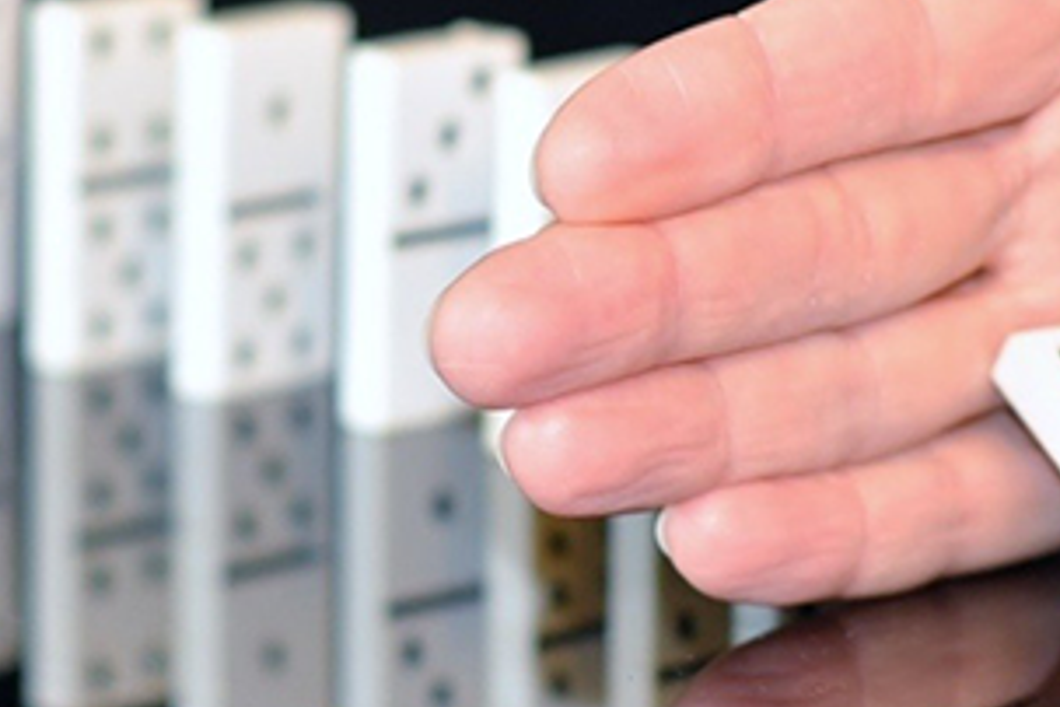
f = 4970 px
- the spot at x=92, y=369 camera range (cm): 65
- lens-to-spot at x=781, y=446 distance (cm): 55
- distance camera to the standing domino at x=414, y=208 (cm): 62
